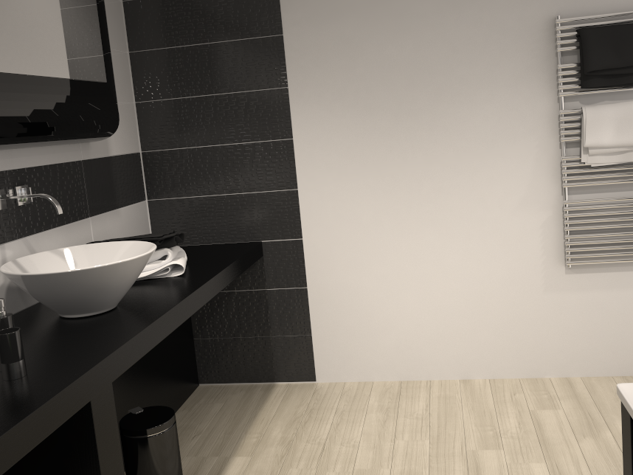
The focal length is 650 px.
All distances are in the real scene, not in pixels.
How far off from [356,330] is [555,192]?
1.31 meters

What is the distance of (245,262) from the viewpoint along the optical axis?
3380 millimetres

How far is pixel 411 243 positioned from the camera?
3.57m

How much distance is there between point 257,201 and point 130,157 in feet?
2.43

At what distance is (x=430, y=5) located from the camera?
10.9ft

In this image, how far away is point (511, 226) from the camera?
11.3ft

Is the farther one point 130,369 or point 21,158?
point 130,369

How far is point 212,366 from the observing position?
3.91m

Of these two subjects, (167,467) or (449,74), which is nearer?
(167,467)

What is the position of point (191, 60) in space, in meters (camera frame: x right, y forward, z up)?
(-0.69, 3.59, 0.98)

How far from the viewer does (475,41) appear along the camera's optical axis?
331 centimetres

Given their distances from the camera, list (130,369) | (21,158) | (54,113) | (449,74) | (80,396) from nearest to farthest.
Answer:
(80,396)
(54,113)
(21,158)
(130,369)
(449,74)

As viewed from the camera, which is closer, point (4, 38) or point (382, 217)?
point (4, 38)

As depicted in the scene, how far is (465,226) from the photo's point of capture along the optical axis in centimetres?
350

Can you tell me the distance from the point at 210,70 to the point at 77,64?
1.05 m

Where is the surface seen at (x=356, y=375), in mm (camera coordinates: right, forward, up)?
(230, 3765, -782)

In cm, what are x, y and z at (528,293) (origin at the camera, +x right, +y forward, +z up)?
(114, 351, -30)

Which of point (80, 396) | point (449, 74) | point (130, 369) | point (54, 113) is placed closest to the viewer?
point (80, 396)

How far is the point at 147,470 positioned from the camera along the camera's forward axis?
2679 millimetres

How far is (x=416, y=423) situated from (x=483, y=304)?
77 centimetres

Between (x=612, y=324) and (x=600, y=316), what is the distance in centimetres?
8

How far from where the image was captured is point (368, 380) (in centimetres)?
376

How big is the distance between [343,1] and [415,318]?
1759 mm
